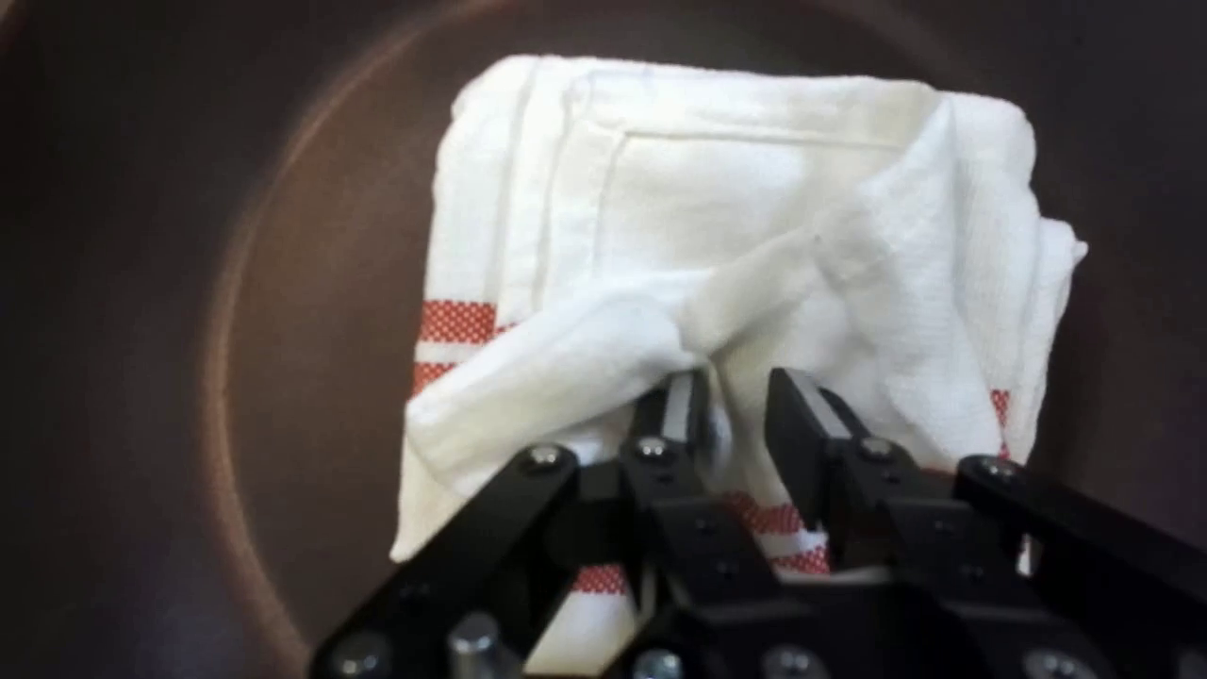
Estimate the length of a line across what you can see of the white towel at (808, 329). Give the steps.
Actual span ≈ 14.5 cm
Endpoints: (424, 304), (1050, 346)
Span in the image = √((1050 - 424)² + (346 - 304)²) = 627 px
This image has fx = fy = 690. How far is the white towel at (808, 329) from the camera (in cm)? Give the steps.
Distance from the camera = focal length × actual span / span in the image = 690 × 14.5 / 627 = 16.0 cm
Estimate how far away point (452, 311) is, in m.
0.16
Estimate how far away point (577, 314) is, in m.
0.15
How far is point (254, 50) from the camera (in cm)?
17.3
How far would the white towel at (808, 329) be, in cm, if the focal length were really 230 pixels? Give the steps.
Distance from the camera = focal length × actual span / span in the image = 230 × 14.5 / 627 = 5.3 cm
